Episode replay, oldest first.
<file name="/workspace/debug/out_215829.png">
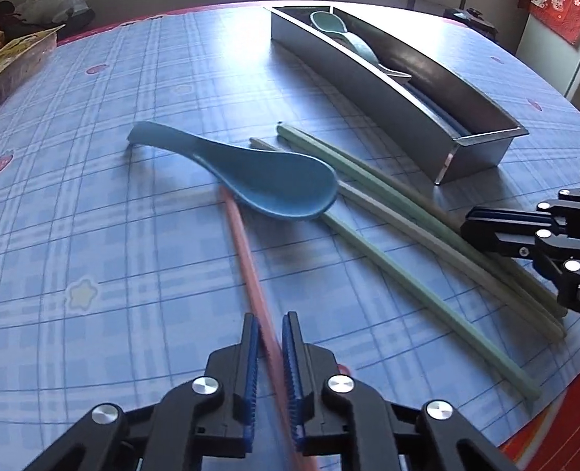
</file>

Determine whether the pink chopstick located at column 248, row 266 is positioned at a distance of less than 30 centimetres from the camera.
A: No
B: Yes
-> B: Yes
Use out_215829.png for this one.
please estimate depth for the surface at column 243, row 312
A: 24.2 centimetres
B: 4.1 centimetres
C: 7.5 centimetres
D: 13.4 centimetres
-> D: 13.4 centimetres
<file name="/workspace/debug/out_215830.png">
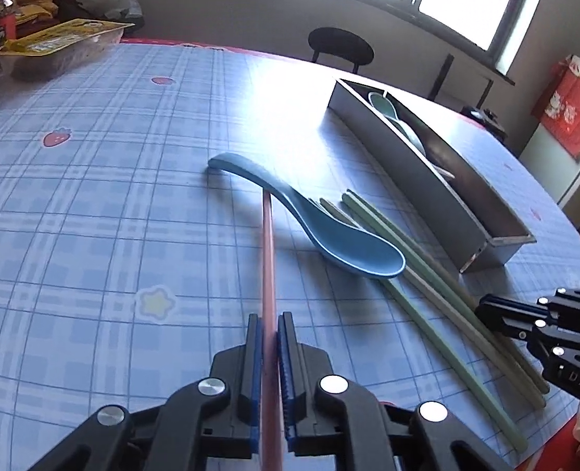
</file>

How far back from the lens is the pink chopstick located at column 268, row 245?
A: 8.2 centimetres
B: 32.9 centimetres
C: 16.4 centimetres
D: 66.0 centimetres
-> C: 16.4 centimetres
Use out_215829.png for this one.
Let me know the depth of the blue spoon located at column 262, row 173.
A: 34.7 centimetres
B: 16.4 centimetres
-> B: 16.4 centimetres
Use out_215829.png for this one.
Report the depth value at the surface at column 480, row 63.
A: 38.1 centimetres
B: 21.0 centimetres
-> A: 38.1 centimetres
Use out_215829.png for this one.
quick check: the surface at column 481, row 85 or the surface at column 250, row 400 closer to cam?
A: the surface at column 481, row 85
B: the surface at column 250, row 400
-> B: the surface at column 250, row 400
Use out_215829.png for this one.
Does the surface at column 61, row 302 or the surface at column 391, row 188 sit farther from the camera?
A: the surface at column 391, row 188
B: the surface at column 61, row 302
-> A: the surface at column 391, row 188
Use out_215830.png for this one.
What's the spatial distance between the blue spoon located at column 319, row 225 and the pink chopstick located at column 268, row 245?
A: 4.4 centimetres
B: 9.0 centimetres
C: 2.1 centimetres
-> A: 4.4 centimetres
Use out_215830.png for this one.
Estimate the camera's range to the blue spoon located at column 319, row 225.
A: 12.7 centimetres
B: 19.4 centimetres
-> B: 19.4 centimetres
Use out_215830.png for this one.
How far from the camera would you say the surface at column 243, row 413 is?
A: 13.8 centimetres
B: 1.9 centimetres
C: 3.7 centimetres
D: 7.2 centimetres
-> D: 7.2 centimetres
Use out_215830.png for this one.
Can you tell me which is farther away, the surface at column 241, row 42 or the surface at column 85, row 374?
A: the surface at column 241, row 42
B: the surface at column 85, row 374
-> A: the surface at column 241, row 42
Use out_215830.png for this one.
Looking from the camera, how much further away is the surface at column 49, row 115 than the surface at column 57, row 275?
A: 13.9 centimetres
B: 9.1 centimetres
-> B: 9.1 centimetres
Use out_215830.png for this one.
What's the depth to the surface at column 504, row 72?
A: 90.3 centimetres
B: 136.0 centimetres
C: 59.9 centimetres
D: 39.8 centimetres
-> B: 136.0 centimetres
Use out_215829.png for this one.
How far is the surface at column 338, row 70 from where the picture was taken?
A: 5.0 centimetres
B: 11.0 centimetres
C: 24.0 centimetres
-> C: 24.0 centimetres
